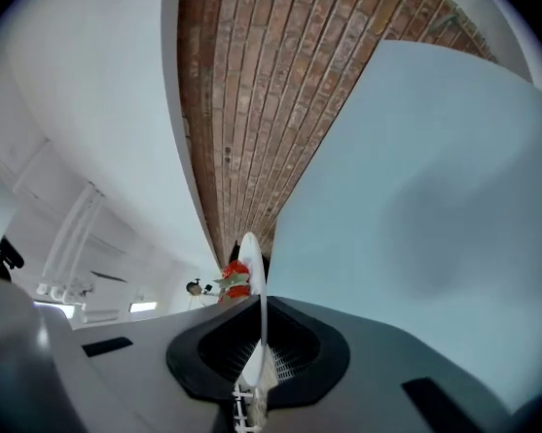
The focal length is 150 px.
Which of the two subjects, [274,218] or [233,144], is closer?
[233,144]

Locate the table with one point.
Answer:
(437,167)

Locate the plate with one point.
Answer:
(252, 265)

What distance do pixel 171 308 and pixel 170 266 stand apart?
1274 millimetres

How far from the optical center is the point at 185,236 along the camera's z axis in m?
1.725

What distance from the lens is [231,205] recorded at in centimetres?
120.6

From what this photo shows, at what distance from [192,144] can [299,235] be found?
0.777 metres

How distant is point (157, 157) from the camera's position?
26.96 inches

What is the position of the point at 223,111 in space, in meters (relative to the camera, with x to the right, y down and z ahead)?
(-0.211, -0.483, 0.576)

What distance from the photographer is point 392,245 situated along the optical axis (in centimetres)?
19.7

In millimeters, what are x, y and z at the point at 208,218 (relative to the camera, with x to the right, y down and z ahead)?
(-657, 17, 1474)

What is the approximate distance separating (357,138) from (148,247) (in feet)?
14.073

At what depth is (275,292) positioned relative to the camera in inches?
22.98

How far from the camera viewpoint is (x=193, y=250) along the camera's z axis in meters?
2.235

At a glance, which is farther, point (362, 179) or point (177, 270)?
point (177, 270)

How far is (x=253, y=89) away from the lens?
48.4cm

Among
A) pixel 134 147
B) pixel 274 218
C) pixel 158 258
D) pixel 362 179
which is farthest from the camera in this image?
pixel 158 258

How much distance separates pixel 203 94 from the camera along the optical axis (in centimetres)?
51.1

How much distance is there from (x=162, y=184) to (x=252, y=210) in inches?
28.22
